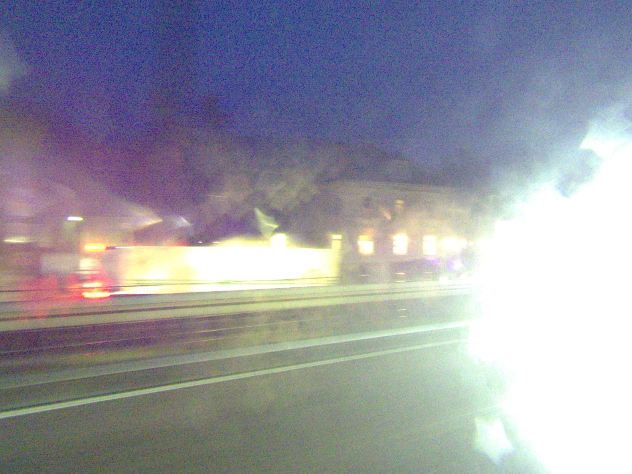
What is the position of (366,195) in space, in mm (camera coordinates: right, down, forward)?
(5526, -4283, 42352)

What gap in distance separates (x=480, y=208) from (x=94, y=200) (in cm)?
4441

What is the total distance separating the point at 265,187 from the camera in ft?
85.7

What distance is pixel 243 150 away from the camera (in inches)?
1005

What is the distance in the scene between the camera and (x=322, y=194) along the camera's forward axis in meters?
45.9

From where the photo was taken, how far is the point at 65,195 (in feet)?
132

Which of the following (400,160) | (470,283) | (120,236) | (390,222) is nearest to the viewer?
(470,283)

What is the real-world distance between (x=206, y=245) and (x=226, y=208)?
265 cm

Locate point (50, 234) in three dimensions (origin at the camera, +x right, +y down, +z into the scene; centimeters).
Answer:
(-2238, -23, 3396)

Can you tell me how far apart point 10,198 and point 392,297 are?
26.1 meters

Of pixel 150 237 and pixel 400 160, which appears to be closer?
pixel 150 237

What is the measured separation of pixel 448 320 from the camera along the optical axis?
24.7ft

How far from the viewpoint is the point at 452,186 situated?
150ft

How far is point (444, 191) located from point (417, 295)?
137 feet

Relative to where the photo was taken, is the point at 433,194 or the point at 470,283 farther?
the point at 433,194

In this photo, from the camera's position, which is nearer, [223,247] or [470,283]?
[470,283]

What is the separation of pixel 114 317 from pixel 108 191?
7.37 meters

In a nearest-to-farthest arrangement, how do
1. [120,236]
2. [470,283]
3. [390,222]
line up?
[470,283] < [120,236] < [390,222]

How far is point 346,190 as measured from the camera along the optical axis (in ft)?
136

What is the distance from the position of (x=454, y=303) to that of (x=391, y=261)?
3098 centimetres

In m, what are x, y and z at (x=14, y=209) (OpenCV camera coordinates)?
(-18.41, -1.60, 24.71)

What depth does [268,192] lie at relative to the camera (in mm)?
26092

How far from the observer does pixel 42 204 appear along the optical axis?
31.4 m
